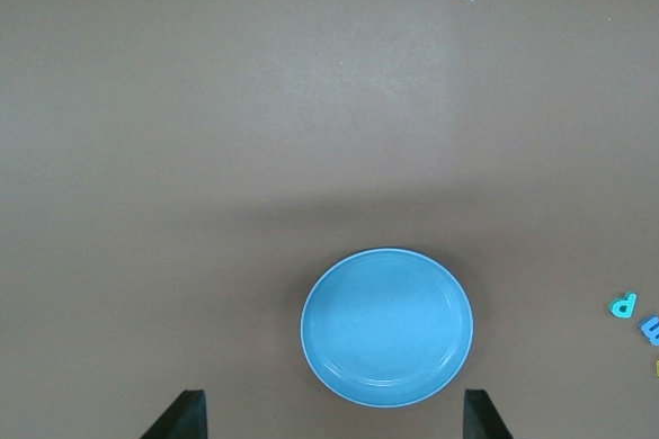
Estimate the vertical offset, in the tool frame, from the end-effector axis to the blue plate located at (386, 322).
73 millimetres down.
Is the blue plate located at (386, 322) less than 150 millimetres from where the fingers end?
No.
